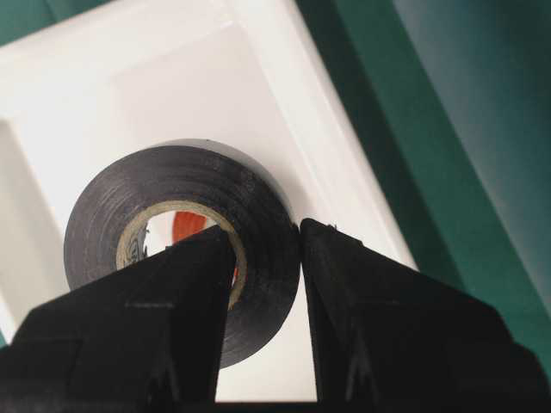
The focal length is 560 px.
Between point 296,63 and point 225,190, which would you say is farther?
point 296,63

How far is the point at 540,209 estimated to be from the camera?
1.197 ft

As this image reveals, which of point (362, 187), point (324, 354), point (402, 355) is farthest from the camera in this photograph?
point (362, 187)

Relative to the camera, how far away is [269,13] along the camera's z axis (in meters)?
0.334

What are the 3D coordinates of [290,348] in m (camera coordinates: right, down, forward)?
(0.011, 0.082, 0.344)

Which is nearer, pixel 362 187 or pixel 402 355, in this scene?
pixel 402 355

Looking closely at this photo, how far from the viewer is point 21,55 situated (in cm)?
30.0

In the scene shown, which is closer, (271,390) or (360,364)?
(360,364)

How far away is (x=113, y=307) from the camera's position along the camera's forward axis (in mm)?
88

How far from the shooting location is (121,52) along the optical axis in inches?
13.28

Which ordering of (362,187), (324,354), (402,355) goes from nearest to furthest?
1. (402,355)
2. (324,354)
3. (362,187)

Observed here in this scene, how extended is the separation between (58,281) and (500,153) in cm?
28.7

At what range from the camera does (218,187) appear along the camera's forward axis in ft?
0.462

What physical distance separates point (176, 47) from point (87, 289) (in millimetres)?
274

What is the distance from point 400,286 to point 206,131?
0.265 m

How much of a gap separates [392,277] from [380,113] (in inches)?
10.55

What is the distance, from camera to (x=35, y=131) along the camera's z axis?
0.335 metres

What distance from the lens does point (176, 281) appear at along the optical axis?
0.104 m

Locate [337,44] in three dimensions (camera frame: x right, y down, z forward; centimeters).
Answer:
(4.1, -10.8, 34.9)

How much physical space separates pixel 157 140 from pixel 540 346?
0.284 meters

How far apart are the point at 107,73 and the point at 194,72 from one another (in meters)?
0.052

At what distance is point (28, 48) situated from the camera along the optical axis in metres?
0.299

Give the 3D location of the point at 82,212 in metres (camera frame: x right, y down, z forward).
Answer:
(-0.049, -0.001, 0.144)
